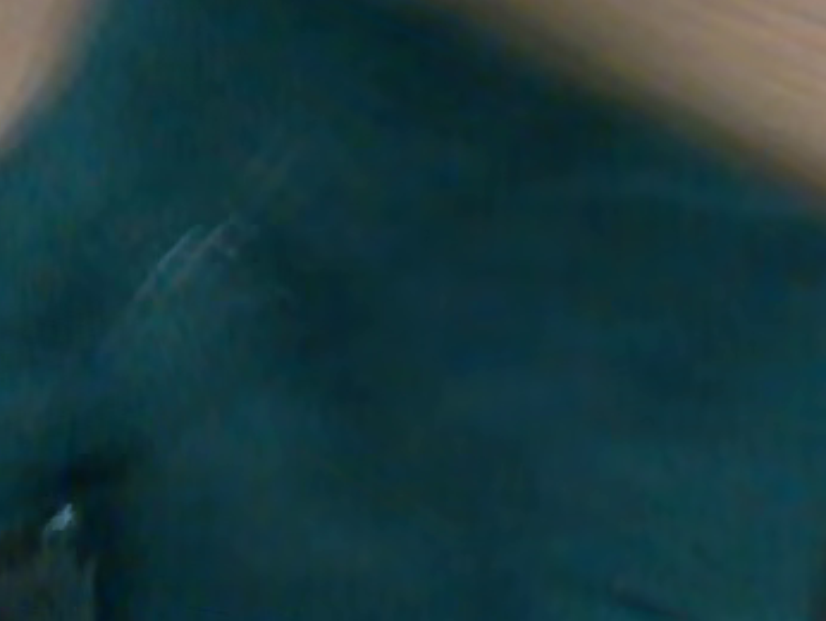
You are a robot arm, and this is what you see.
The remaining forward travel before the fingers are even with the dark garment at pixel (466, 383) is 5.4 in.
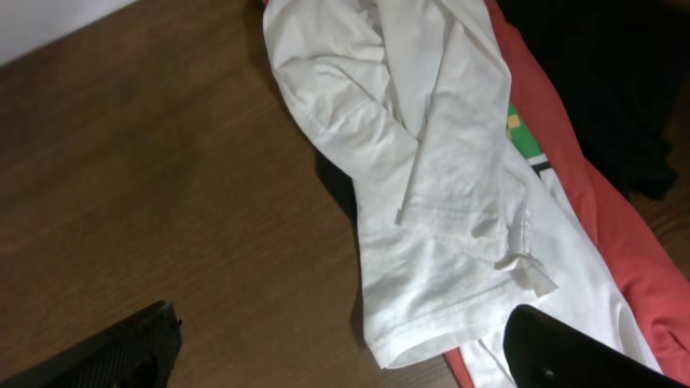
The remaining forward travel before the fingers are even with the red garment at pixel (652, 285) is 5.6 in.
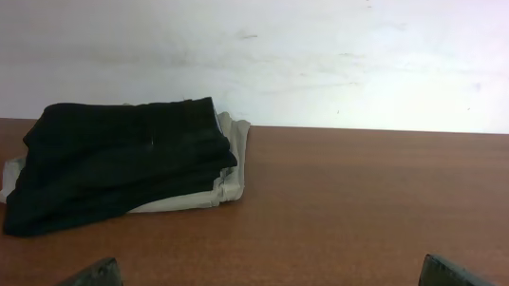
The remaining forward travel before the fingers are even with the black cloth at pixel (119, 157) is 11.1 in.
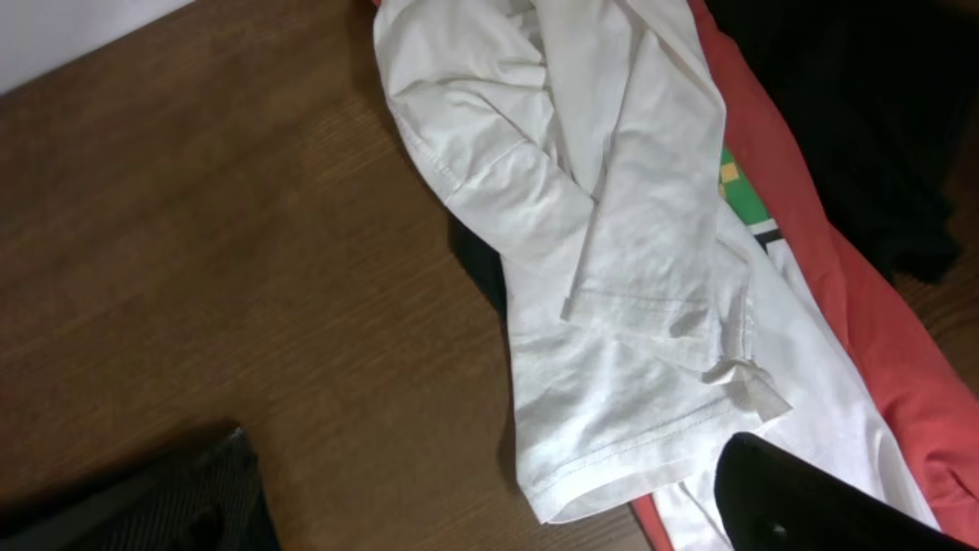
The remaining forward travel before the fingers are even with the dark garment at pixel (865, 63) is 10.2 in.
